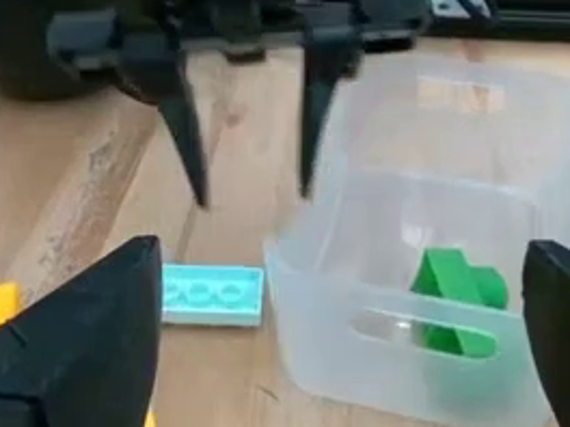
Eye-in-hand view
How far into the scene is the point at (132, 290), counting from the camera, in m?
Approximately 0.088 metres.
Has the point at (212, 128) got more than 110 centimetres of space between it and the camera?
No.
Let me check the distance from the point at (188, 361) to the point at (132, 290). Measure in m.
Approximately 0.256 metres.
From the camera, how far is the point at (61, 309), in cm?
Approximately 7.9 centimetres.
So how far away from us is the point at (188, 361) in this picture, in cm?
Approximately 33.5 centimetres.
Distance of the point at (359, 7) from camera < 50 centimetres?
Yes.
